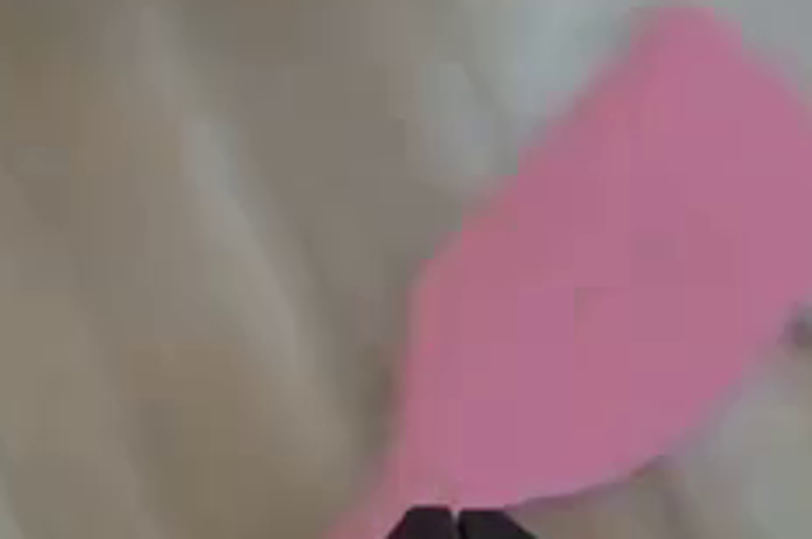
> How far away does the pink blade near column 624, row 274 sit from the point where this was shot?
14.7 centimetres
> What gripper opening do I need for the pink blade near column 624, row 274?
3.9 centimetres
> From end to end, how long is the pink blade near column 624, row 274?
6.8 centimetres
